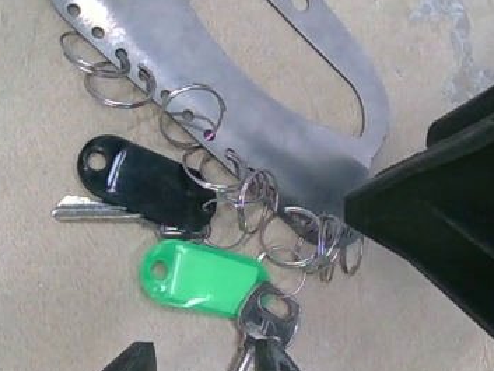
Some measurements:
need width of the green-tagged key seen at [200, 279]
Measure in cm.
2.2 centimetres
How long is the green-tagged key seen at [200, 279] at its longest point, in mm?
39 millimetres
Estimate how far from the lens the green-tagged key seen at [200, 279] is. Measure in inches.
7.9 inches
